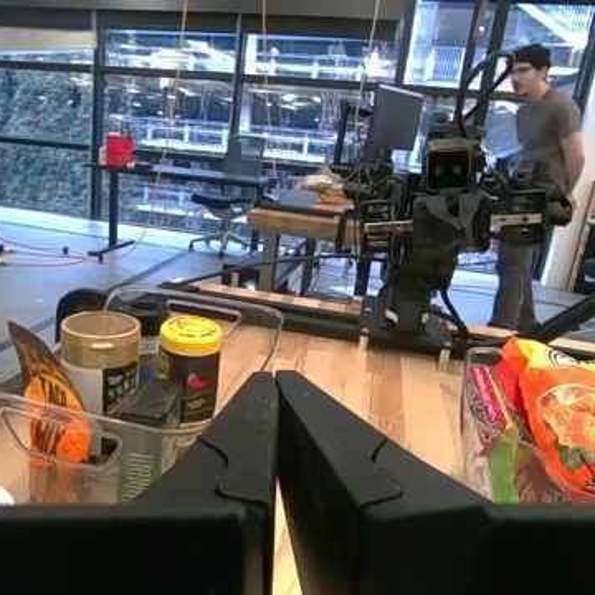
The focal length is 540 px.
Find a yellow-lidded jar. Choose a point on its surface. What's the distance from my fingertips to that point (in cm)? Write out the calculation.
Where the fingertips would meet: pixel (281, 396), depth ≈ 11.0 cm
Yellow-lidded jar: pixel (189, 337), depth ≈ 39.9 cm
Ahead = object depth − fingertip depth = 39.9 − 11.0 = 28.9 cm
Right of the fingertips ≈ -4.2 cm
Down from the fingertips ≈ 0.7 cm
Total distance = √(ahead² + right² + down²) = √(28.9² + (-4.2)² + 0.7²) = 29.2 cm
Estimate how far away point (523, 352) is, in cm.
36.0
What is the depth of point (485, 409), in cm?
35.6
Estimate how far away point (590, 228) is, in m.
3.385
